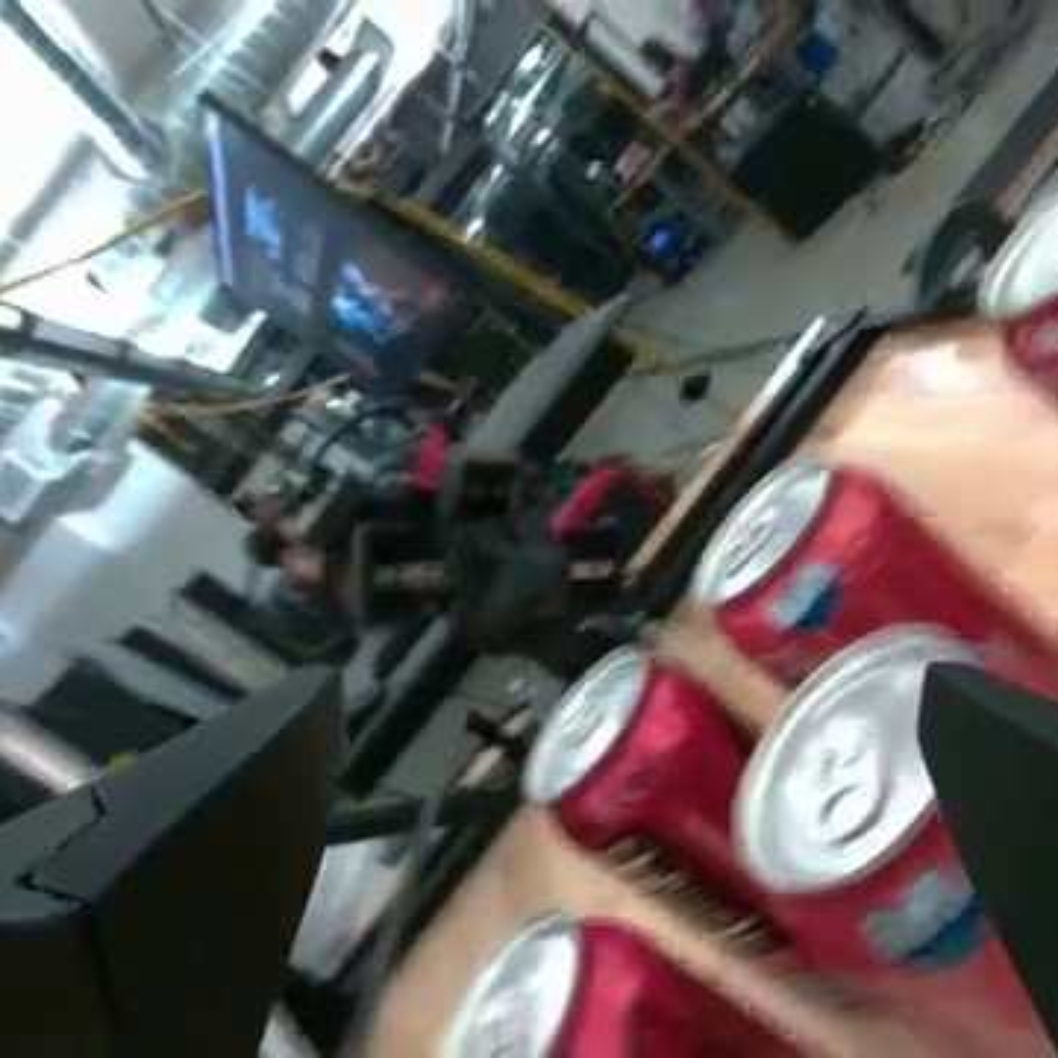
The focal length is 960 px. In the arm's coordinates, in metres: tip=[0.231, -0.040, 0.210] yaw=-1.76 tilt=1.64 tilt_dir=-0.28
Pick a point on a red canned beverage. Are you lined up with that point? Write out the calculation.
Red canned beverage: pixel (844, 839)
Spot straight below the gripper: (1016, 976)
Gap right in the picture ≈ -0.011 m
Gap up in the picture ≈ 0.043 m
Picture right, in the arm's axes = (cos(yaw), sin(yaw)) = (cos(-1.76), sin(-1.76)) = (-0.188, -0.982)
Picture up, in the arm's axes = (-sin(yaw), cos(yaw)) = (0.982, -0.188)
Move = gap right × picture right + gap up × picture up = -0.011 × (-0.188, -0.982) + 0.043 × (0.982, -0.188) = (0.044, 0.003) m
New position = tip + move = (0.231, -0.040) + (0.044, 0.003) = (0.275, -0.037) m
Length of the move = √(0.044² + 0.003²) = 0.044 m
Lined up (within 0.02 m)? 0.044 ≥ 0.02, so no
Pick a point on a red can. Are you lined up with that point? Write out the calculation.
Red can: pixel (636, 759)
Spot straight below the gripper: (1016, 976)
Gap right in the picture ≈ -0.056 m
Gap up in the picture ≈ 0.140 m
Picture right, in the arm's axes = (cos(yaw), sin(yaw)) = (cos(-1.76), sin(-1.76)) = (-0.188, -0.982)
Picture up, in the arm's axes = (-sin(yaw), cos(yaw)) = (0.982, -0.188)
Move = gap right × picture right + gap up × picture up = -0.056 × (-0.188, -0.982) + 0.140 × (0.982, -0.188) = (0.148, 0.029) m
New position = tip + move = (0.231, -0.040) + (0.148, 0.029) = (0.379, -0.011) m
Length of the move = √(0.148² + 0.029²) = 0.151 m
Lined up (within 0.02 m)? 0.151 ≥ 0.02, so no
